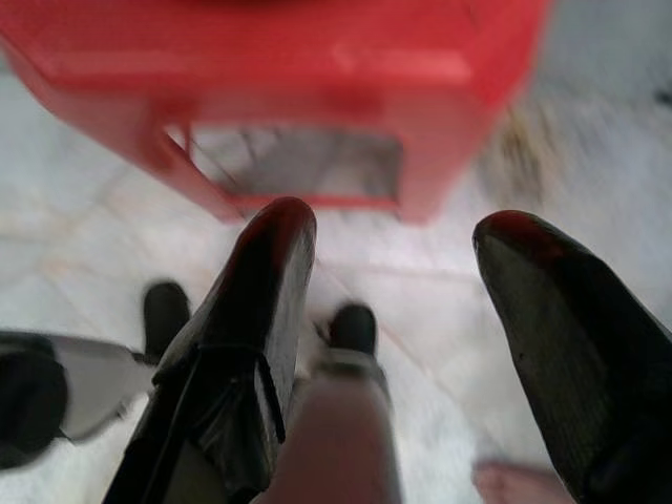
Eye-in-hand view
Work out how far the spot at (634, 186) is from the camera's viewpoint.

Around 0.623 metres

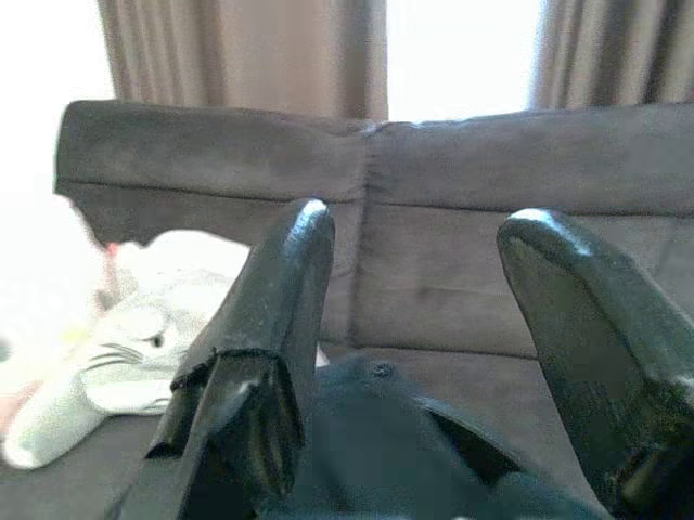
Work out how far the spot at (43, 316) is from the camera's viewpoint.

Around 0.717 metres

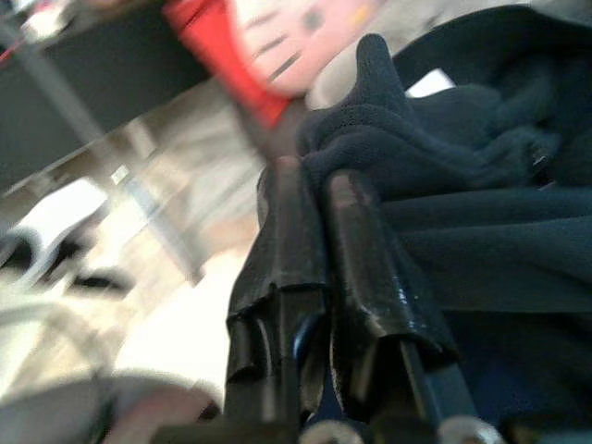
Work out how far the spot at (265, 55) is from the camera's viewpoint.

Around 0.749 metres

